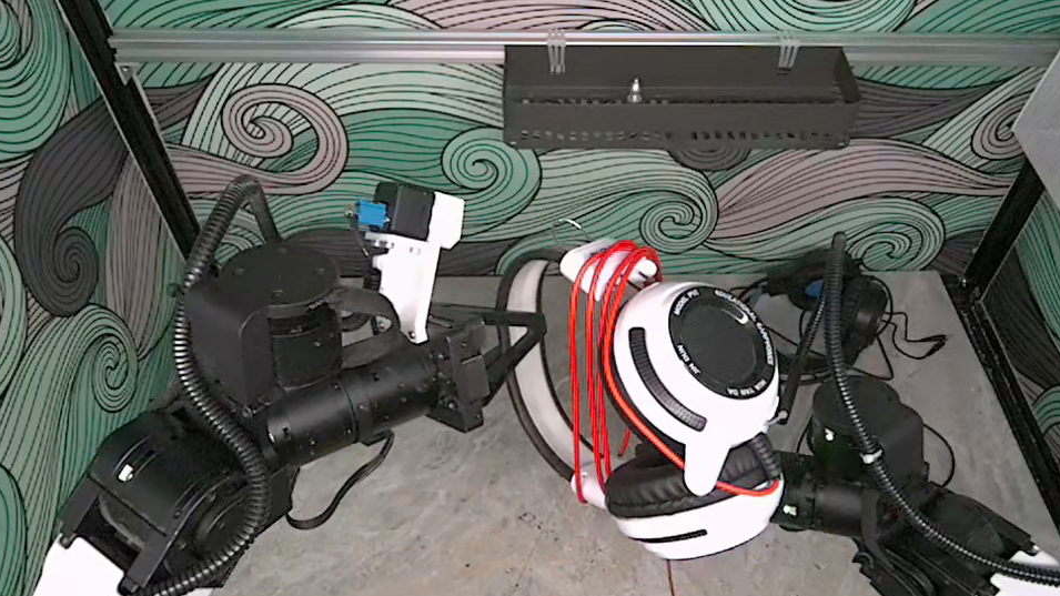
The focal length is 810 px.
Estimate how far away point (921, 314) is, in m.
1.223
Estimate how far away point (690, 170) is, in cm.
116.6
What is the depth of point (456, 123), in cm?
109.8
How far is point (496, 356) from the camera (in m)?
0.545
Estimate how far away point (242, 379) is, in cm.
38.3
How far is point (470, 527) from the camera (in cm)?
98.2
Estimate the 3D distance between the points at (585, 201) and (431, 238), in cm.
73.1
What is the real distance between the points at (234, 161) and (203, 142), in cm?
4.7
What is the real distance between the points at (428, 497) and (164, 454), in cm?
63.1
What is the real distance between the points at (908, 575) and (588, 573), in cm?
46.6
